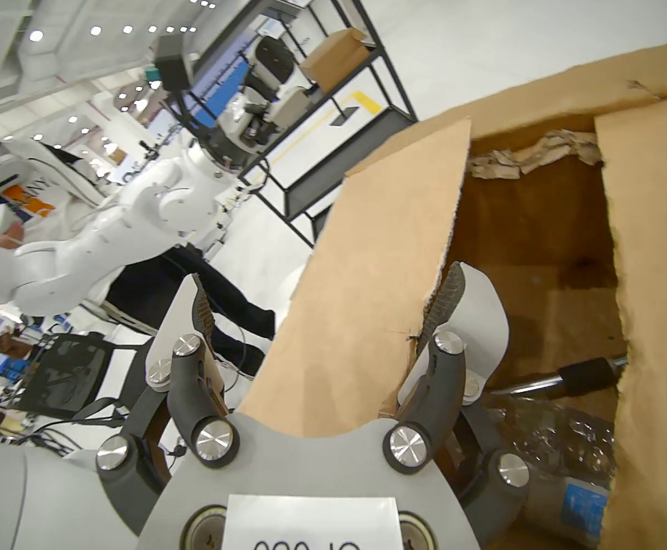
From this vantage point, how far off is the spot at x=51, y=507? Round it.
approximately 24 centimeters

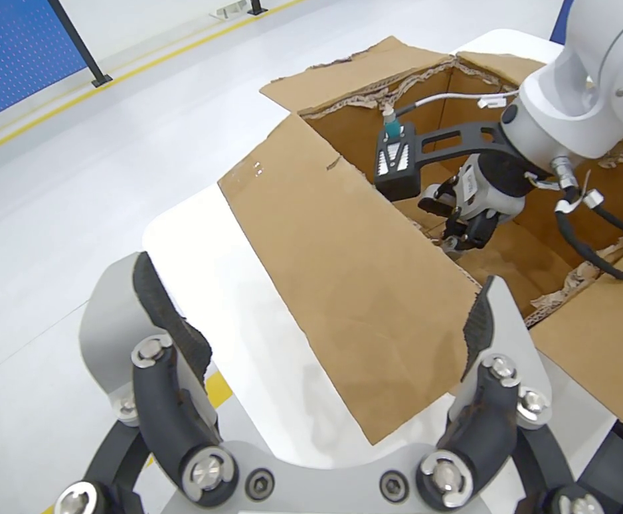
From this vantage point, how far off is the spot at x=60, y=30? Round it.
approximately 199 centimeters

